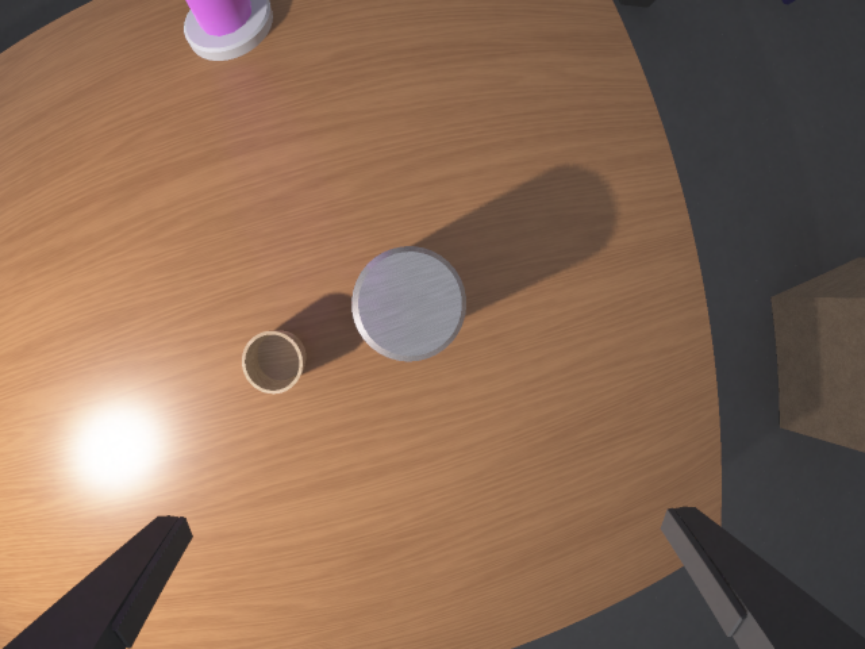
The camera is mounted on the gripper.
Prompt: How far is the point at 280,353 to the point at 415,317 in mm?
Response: 150

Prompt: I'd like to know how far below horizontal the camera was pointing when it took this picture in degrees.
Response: 80

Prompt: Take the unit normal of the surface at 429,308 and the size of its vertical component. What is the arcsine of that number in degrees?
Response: 90

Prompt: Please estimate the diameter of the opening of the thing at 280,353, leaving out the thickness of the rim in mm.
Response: 44

